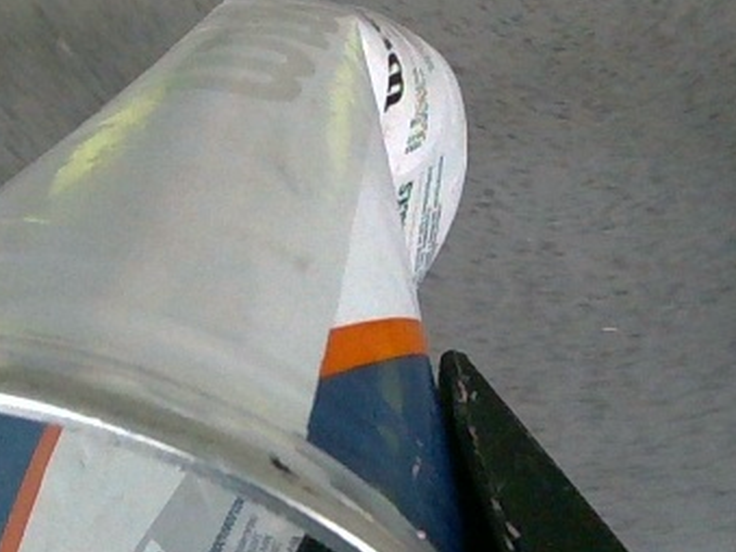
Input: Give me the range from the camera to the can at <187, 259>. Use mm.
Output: 76 millimeters
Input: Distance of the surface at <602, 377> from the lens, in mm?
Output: 339 millimeters
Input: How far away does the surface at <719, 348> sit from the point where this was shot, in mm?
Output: 356 millimeters
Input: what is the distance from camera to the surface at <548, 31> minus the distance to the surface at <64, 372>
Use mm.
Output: 301 millimeters
